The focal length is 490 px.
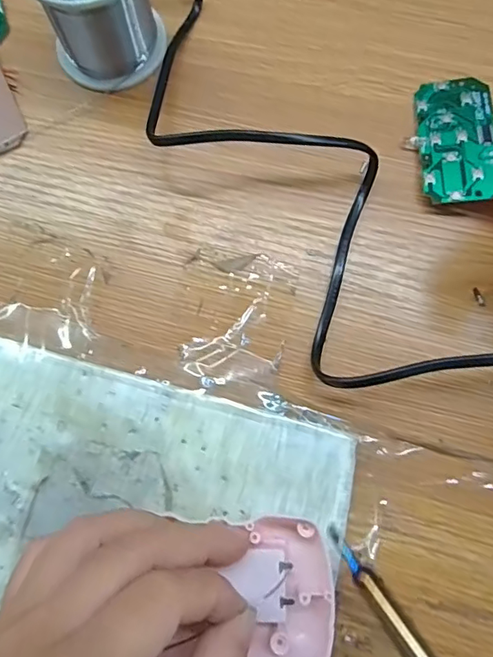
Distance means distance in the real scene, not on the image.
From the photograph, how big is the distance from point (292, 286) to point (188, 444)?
0.090 m

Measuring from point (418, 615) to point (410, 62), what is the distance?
0.900 ft

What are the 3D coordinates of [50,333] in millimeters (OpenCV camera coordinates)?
(-96, 2, 239)

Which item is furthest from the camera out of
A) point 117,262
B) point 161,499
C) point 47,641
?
point 117,262

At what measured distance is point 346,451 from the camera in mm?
230

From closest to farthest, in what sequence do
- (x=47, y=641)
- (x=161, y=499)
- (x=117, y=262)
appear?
(x=47, y=641), (x=161, y=499), (x=117, y=262)

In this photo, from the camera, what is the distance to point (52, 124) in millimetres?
260

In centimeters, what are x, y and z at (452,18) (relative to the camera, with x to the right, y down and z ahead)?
(12.0, -18.1, 27.3)

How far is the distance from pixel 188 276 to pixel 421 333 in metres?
0.117

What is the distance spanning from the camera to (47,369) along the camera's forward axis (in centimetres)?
23.4

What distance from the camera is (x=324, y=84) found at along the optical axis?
265 mm

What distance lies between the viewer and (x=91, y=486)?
0.740 feet

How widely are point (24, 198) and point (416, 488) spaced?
23.9cm

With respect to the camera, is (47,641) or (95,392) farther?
(95,392)

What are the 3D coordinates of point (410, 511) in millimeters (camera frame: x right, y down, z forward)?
(72, 80, 231)

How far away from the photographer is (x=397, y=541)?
23.0cm

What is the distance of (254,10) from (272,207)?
126 mm

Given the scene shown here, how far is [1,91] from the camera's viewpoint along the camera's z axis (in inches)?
10.15

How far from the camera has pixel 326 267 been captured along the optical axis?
9.74 inches

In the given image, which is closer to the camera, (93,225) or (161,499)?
(161,499)

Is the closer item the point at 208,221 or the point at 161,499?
the point at 161,499

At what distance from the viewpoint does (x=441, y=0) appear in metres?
0.275

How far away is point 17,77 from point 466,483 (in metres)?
0.312
